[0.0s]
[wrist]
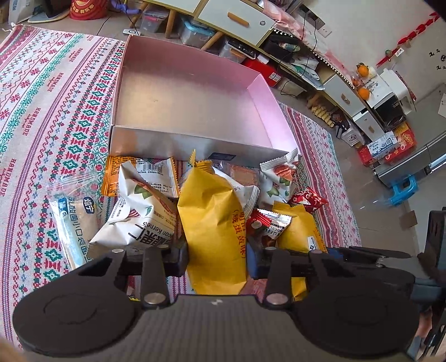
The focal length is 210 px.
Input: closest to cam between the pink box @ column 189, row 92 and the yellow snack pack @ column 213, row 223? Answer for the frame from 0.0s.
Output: the yellow snack pack
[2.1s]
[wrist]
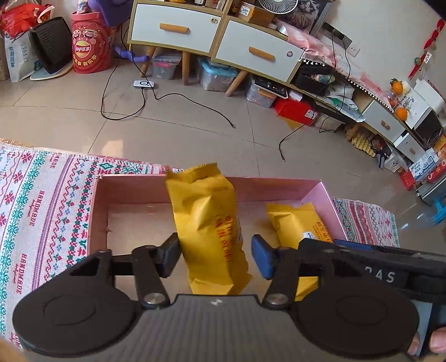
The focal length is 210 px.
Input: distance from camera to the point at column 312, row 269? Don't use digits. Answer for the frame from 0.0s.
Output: eighty-one millimetres
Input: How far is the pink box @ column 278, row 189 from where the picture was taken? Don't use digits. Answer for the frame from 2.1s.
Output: two hundred thirty millimetres
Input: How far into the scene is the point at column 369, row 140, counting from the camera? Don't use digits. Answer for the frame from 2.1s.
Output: one thousand three hundred seven millimetres
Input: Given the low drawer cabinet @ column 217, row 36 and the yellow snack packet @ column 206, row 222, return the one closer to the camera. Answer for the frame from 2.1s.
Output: the yellow snack packet
